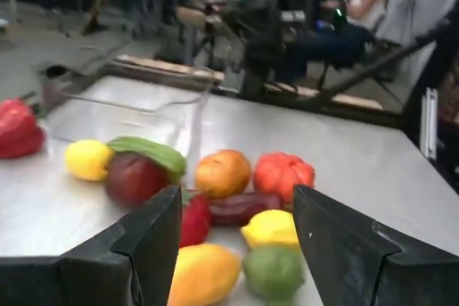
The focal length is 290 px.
Prompt: Where would you grab the yellow lemon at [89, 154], its left or right side, to pull it in toward the middle of the image?
Response: right

Prompt: Suppose this picture is shown in an ordinary, unmirrored preview. Does the small red pepper at [10, 133] appear on the right or left side of the cucumber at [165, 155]?
Response: left

Prompt: Is a rightward move in the image the correct choice for getting from the yellow lemon to the small red pepper at [10, 133]?
Response: no

Prompt: Which direction, right or left, do you sweep the cucumber to get it farther from the gripper, as the camera sees it?
Response: left

